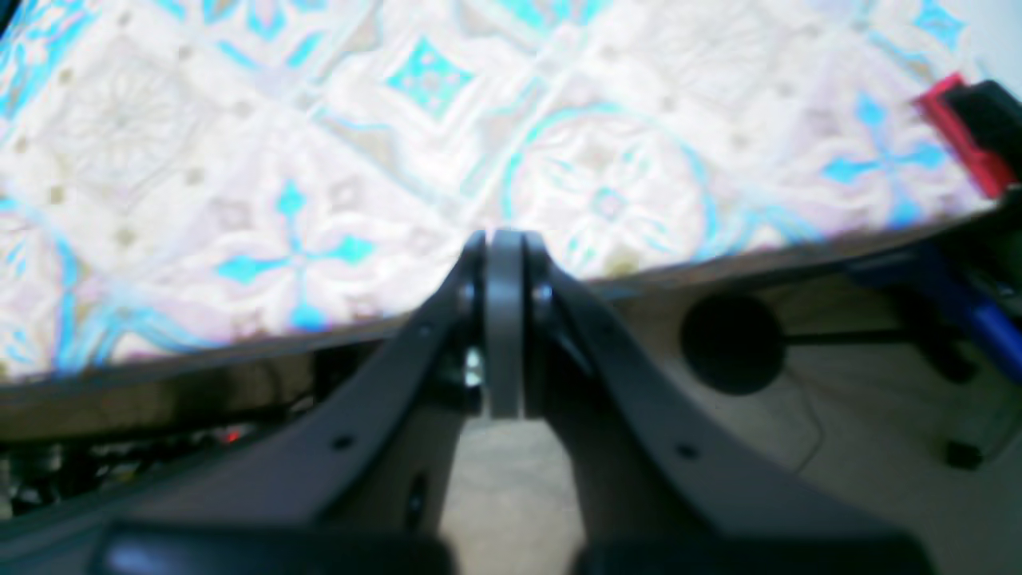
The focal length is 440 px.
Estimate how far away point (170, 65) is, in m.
0.178
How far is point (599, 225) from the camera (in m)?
0.185
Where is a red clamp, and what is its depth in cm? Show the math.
Location: (959, 127)
Opposite edges: (934, 85), (1007, 187)
Span in the image = √((1007 − 934)² + (187 − 85)²) = 125 px
Physical span ≈ 5.9 cm
Depth = focal length × physical span ÷ span in the image = 440 × 5.9 ÷ 125 = 20.8 cm
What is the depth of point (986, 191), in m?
0.205
